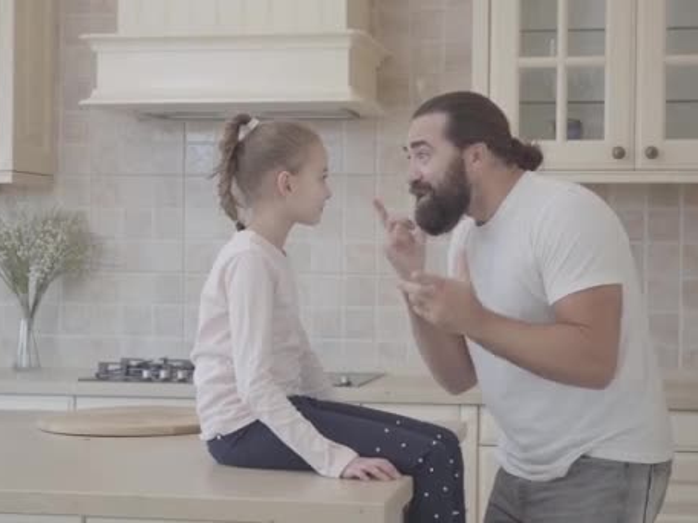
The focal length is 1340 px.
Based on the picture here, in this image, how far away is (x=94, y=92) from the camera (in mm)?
3892

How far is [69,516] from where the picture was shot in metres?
1.86

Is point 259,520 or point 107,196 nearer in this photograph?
point 259,520

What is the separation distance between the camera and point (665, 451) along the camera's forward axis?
2.20 meters

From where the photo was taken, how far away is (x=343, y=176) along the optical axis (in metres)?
4.17

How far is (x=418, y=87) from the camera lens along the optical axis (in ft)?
13.4

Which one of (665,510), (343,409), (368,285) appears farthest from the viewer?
(368,285)

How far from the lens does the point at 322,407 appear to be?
2168mm

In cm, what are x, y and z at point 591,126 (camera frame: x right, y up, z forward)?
(67, 38, 372)

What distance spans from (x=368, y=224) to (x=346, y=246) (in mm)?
98

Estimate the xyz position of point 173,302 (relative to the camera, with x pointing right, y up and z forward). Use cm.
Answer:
(-56, -13, 428)

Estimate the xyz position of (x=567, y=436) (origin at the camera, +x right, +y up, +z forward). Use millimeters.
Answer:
(356, -286, 2185)

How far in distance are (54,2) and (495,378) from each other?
8.38 feet

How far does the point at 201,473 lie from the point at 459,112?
755mm

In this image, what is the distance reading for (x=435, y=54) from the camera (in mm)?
4116

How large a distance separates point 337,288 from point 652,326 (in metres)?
0.97

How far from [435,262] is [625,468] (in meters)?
1.99

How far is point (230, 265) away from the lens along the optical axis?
6.98 feet

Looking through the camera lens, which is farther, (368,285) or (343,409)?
(368,285)

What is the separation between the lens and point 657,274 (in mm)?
4012

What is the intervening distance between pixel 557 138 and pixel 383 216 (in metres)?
1.57

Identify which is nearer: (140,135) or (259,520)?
(259,520)

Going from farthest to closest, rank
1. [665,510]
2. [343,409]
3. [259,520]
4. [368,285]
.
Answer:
[368,285], [665,510], [343,409], [259,520]
